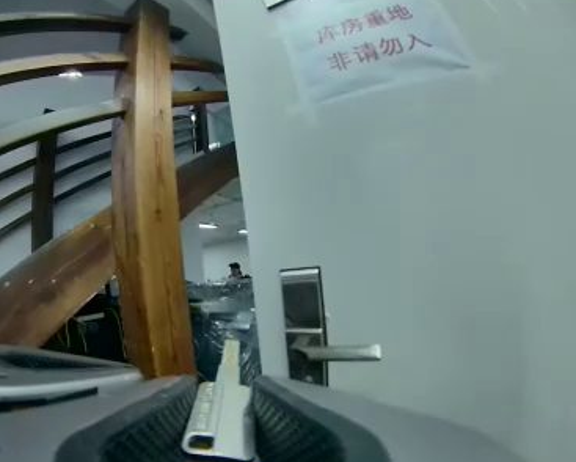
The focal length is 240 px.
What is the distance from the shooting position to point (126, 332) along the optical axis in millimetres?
525

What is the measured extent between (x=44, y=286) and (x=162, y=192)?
0.41 meters

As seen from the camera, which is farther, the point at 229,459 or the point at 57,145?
the point at 57,145

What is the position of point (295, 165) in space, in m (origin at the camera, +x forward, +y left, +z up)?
(0.412, -0.015, 0.112)

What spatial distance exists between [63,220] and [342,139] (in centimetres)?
194.7

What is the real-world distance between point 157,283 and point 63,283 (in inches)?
9.85

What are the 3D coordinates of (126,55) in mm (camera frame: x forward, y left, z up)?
(611, 515, 638)

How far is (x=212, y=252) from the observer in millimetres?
3694

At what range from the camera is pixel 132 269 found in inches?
20.57

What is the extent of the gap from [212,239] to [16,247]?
2794 mm

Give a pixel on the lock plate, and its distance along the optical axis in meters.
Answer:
(303,322), 0.380 meters

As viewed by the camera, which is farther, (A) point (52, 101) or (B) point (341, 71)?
(A) point (52, 101)

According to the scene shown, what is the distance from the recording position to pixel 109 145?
1726mm

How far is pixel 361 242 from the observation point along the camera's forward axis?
14.49 inches

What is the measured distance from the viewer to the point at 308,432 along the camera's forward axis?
0.201 feet

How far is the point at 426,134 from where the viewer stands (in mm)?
346

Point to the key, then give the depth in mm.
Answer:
(218, 407), 85 mm

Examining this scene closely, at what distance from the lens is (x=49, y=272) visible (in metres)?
0.38
